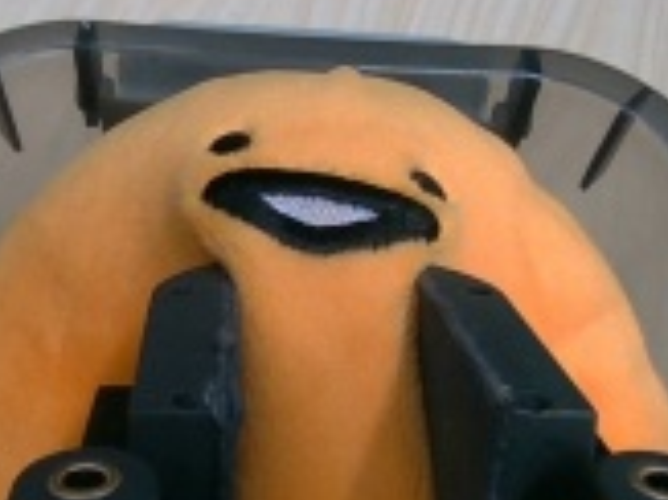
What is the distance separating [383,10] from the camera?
38.7 centimetres

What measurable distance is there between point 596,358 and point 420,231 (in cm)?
3.1

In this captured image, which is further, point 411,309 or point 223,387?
point 411,309

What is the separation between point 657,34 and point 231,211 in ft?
1.070

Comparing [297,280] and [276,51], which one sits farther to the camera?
[276,51]

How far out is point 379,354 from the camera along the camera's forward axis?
10.1cm

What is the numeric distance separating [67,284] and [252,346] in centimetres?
3.7

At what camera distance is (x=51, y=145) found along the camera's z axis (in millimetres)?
198

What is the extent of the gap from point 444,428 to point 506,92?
0.116 m

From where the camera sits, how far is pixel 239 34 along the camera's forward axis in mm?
194

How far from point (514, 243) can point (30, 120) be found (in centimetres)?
11.5

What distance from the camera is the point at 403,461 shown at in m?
0.097

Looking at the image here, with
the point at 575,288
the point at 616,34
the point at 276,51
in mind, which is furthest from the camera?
the point at 616,34

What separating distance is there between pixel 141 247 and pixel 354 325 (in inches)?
1.44

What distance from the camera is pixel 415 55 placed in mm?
193

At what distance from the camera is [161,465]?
0.075 m

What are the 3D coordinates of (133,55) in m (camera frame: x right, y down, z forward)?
(-0.044, -0.042, 0.190)

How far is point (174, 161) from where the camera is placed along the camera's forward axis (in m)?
0.127

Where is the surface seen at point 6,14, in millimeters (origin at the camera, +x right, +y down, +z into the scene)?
(-140, -100, 369)

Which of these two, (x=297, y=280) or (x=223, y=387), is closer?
(x=223, y=387)

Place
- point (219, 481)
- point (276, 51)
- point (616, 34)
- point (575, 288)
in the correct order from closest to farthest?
point (219, 481), point (575, 288), point (276, 51), point (616, 34)

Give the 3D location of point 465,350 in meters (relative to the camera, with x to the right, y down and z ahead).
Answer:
(0.012, 0.010, 0.088)

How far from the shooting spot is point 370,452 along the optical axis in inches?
3.79
